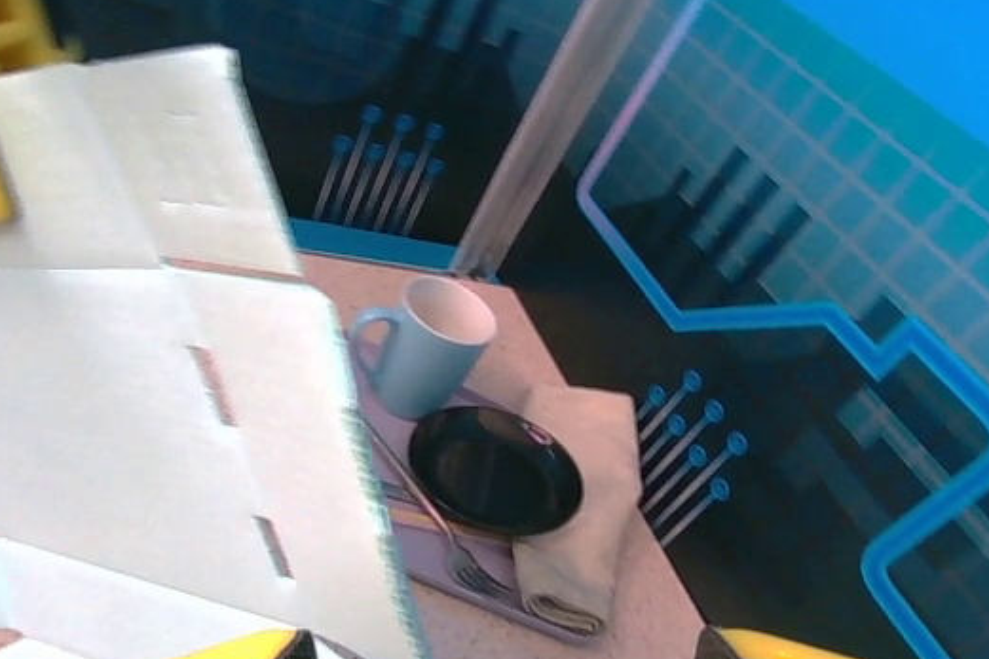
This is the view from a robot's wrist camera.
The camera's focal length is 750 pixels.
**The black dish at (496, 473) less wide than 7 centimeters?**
no

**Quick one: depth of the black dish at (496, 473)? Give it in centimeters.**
Around 62.0 centimeters.

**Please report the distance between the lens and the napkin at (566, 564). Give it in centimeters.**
The camera is 57.1 centimeters from the napkin at (566, 564).

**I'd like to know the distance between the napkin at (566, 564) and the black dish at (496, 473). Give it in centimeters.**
Roughly 9.7 centimeters.

